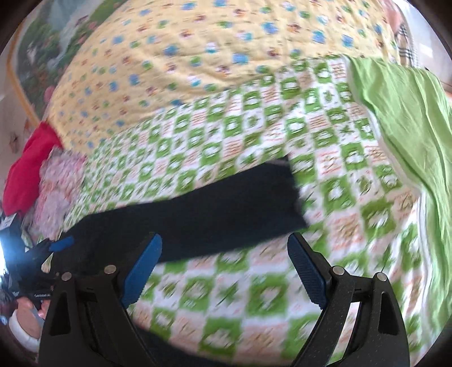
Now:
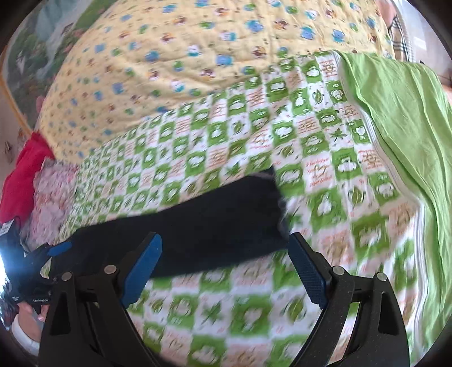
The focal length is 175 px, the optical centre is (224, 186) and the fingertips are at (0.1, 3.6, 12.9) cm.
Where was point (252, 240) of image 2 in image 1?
[270, 221]
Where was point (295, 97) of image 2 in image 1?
[307, 96]
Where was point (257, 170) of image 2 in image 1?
[273, 158]
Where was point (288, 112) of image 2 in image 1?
[300, 109]
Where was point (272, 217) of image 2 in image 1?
[288, 200]
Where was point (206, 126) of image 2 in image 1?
[222, 119]
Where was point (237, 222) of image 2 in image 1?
[254, 204]
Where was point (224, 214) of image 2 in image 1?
[242, 197]
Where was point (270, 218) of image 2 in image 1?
[287, 201]
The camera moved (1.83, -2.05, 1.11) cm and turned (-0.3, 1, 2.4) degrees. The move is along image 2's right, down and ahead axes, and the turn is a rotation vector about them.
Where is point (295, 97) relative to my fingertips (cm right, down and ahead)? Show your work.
Match in image 1: (307, 96)
Lens distortion: too large to triangulate
Estimated depth ≈ 24.1 cm
Right of the camera ≈ 11.6 cm
Down from the camera ≈ -14.5 cm
Offset = (right, down, depth) − fingertips = (11.6, -14.5, 24.1) − (0.1, 3.6, 12.9) = (11.5, -18.1, 11.2) cm
Would closing now pinch that exact spot? no
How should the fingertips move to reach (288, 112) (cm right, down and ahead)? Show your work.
Match in image 1: (300, 109)
Lens distortion: too large to triangulate
Estimated depth ≈ 25.1 cm
Right of the camera ≈ 10.3 cm
Down from the camera ≈ -11.9 cm
Offset = (right, down, depth) − fingertips = (10.3, -11.9, 25.1) − (0.1, 3.6, 12.9) = (10.2, -15.5, 12.2) cm
Would closing now pinch that exact spot? no
